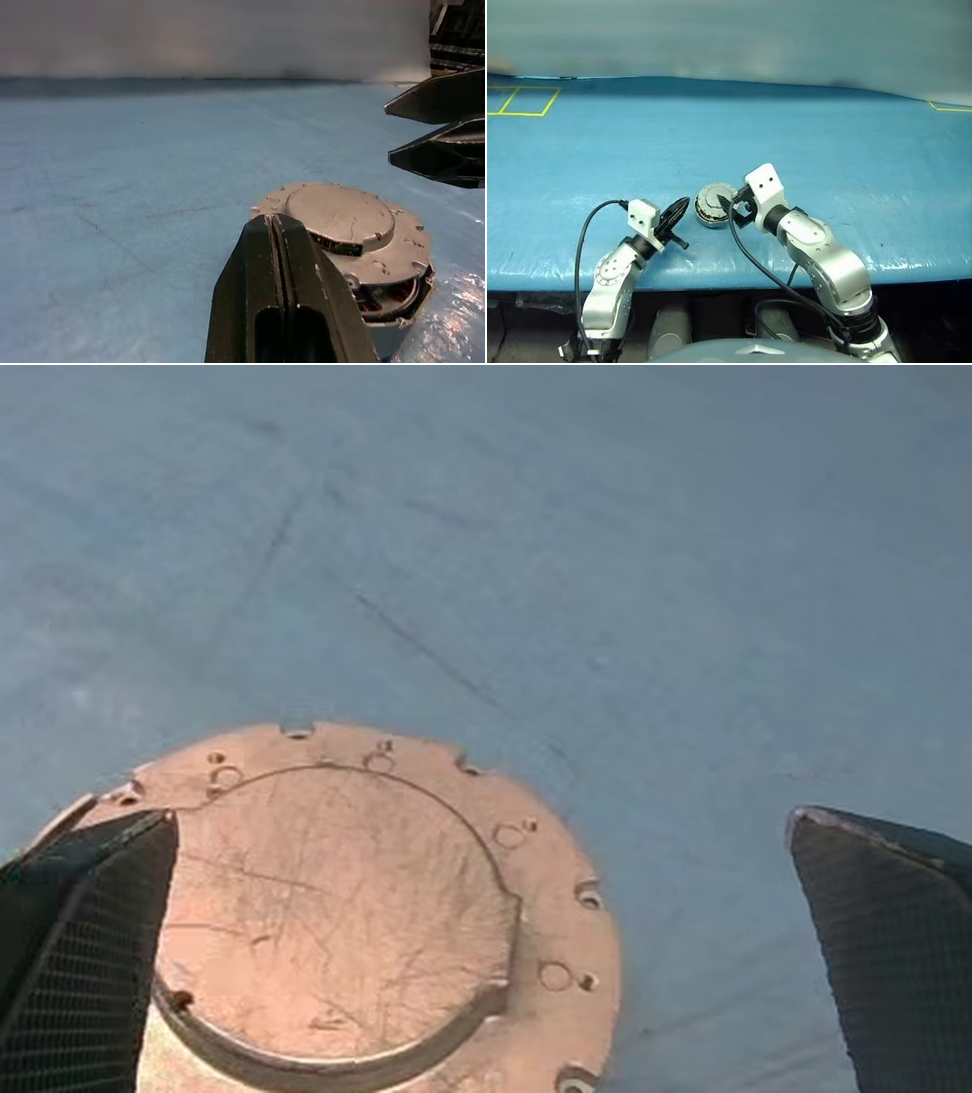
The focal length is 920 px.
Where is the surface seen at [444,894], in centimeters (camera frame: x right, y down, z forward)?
(-0.7, 2.8, 15.2)

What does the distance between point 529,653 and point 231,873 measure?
0.441 ft

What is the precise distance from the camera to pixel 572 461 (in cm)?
32.5

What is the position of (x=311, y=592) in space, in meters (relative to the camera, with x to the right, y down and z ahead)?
(-0.052, -0.040, 0.267)

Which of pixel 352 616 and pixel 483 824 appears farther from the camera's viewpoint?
pixel 352 616

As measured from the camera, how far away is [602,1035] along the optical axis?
0.480ft

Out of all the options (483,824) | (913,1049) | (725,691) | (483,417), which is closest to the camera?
(913,1049)

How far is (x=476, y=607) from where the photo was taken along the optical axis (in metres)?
0.273

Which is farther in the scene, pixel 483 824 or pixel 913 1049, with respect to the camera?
pixel 483 824

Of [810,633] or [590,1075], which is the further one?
[810,633]

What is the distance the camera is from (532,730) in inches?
9.60

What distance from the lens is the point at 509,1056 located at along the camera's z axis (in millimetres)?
141

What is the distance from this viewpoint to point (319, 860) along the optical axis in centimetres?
15.2

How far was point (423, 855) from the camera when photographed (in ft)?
0.512

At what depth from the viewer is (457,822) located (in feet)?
0.530

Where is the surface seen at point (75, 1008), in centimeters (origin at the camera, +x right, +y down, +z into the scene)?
(-3.3, 2.3, 7.0)

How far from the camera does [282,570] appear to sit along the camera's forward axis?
27.0cm

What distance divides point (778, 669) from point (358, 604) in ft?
0.400

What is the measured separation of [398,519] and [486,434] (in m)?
0.059

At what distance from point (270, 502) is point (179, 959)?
18.5 centimetres

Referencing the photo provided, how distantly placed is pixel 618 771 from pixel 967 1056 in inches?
6.49

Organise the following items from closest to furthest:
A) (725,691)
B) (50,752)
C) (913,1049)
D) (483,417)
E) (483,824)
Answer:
(913,1049)
(483,824)
(50,752)
(725,691)
(483,417)

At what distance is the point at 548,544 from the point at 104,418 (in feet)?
0.510
